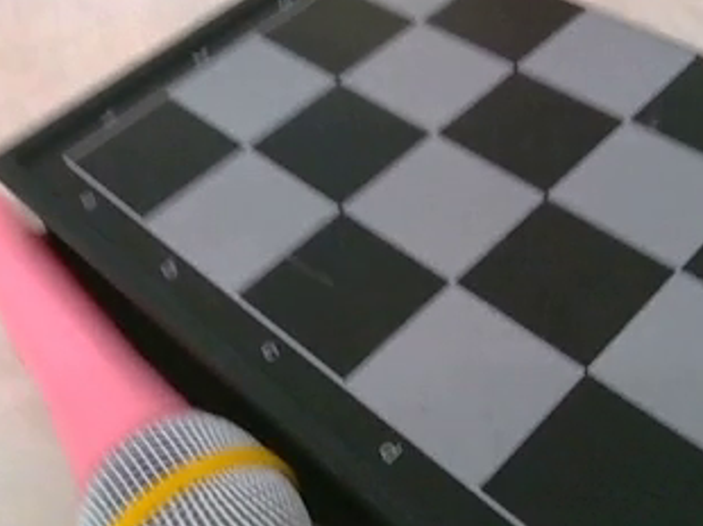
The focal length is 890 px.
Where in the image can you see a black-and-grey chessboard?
(547,221)

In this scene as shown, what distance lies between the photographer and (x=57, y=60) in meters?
0.369

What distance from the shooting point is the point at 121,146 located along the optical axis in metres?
0.272

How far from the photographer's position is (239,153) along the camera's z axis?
26.7 centimetres

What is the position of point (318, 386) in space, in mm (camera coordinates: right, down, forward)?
(-8, 29, 214)

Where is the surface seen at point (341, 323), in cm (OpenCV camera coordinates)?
(-0.3, 1.5, 22.5)

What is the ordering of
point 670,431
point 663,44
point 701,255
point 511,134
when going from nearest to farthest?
point 670,431, point 701,255, point 511,134, point 663,44

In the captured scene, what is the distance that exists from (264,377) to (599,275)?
88mm

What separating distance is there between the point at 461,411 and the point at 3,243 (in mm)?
153

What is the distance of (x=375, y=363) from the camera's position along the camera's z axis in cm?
21.8

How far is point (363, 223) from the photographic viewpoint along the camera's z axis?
24.6cm

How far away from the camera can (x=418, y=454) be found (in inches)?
7.94

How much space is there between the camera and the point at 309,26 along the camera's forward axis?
0.305m

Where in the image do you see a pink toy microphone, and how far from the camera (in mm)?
[116, 436], 210 mm

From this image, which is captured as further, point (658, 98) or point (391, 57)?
point (391, 57)

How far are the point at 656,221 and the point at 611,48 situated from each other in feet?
0.239

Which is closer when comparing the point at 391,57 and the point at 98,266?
the point at 98,266

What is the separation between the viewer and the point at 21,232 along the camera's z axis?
0.277 m

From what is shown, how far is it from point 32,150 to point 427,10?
14.0cm
